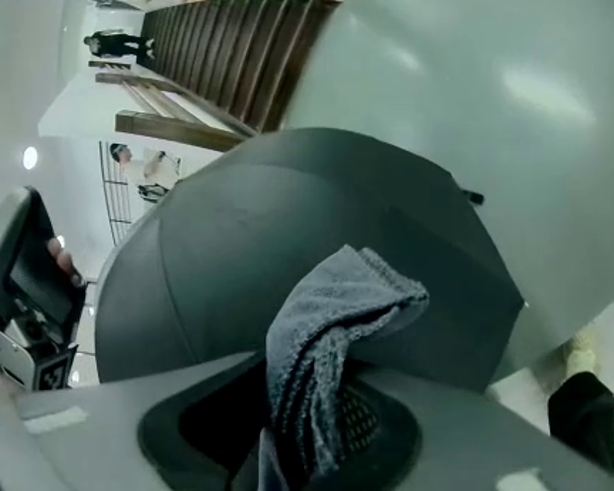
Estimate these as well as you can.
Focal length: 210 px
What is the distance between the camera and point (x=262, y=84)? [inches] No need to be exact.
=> About 62 inches
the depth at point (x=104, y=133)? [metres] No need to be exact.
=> About 1.13 metres
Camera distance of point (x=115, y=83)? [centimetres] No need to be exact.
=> About 202 centimetres
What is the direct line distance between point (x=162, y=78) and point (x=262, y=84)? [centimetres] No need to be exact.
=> About 228 centimetres
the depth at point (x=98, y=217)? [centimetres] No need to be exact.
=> About 519 centimetres
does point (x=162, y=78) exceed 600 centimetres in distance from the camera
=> No
